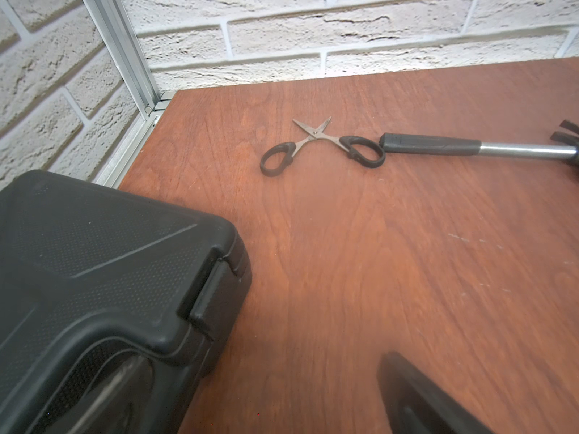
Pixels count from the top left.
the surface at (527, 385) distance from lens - 5.4 inches
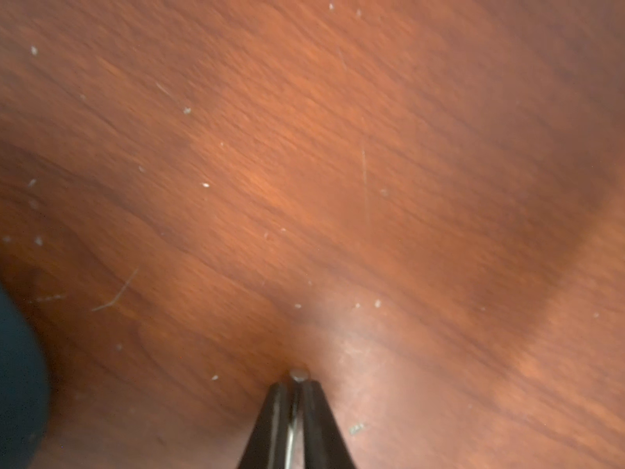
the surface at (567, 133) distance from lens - 4.4 inches
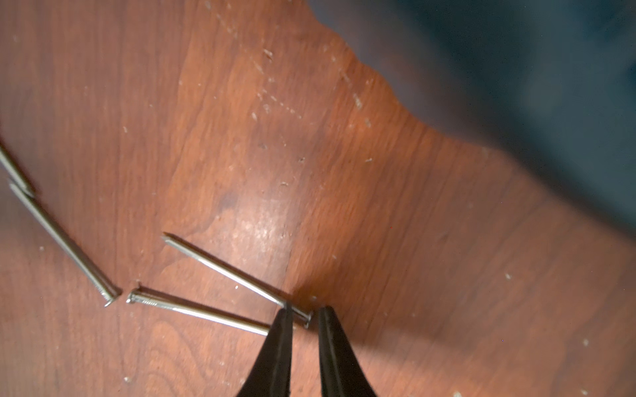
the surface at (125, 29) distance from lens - 3.2 inches
